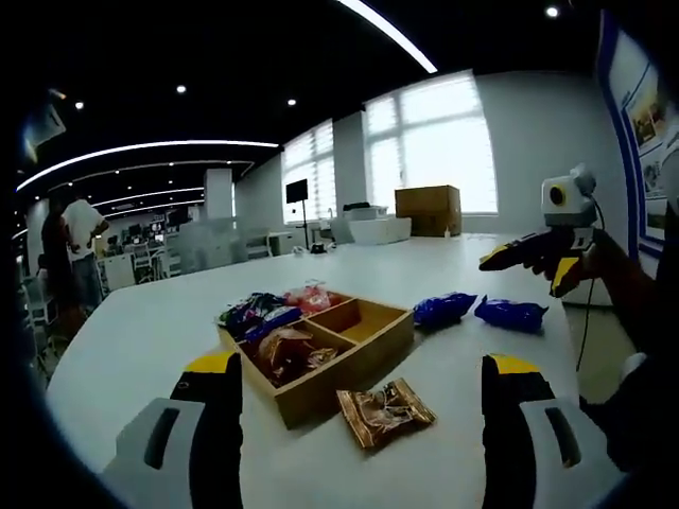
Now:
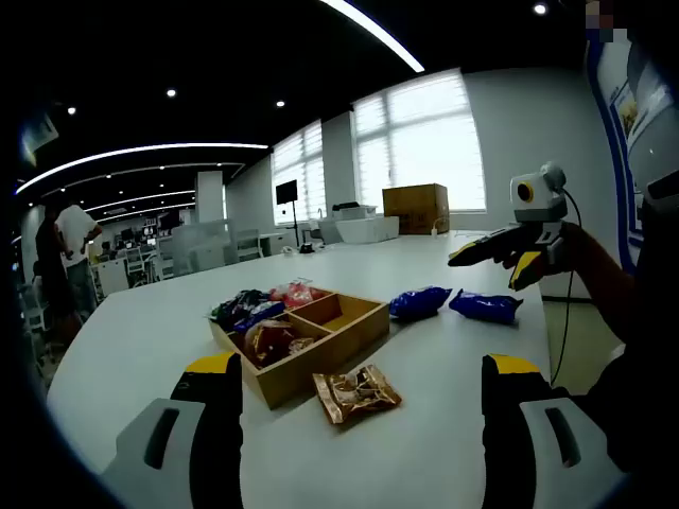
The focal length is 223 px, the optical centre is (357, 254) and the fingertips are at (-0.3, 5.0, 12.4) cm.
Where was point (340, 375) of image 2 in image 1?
[367, 392]
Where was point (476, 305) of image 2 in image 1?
[502, 313]
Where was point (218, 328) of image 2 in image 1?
[226, 334]
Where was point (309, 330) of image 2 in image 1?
[329, 339]
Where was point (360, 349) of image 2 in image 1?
[383, 360]
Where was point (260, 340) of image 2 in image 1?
[277, 353]
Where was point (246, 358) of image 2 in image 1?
[259, 371]
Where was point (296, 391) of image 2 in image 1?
[315, 408]
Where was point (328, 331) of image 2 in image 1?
[352, 342]
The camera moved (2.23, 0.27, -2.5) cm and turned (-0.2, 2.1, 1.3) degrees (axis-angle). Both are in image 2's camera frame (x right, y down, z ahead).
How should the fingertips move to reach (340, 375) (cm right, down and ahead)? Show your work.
In image 1: (367, 392)
Lens distortion: too large to triangulate
Depth ≈ 20.1 cm
Right of the camera ≈ -1.7 cm
Down from the camera ≈ 12.2 cm
Offset = (right, down, depth) - fingertips = (-1.7, 12.2, 20.1) - (-0.3, 5.0, 12.4) = (-1.4, 7.2, 7.7) cm
If I closed now, would that point be between the fingertips? no
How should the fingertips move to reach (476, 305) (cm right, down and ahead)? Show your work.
In image 1: (502, 313)
Lens distortion: too large to triangulate
Depth ≈ 30.4 cm
Right of the camera ≈ 18.5 cm
Down from the camera ≈ 7.9 cm
Offset = (right, down, depth) - fingertips = (18.5, 7.9, 30.4) - (-0.3, 5.0, 12.4) = (18.8, 2.9, 18.0) cm
If I closed now, would that point be between the fingertips? no
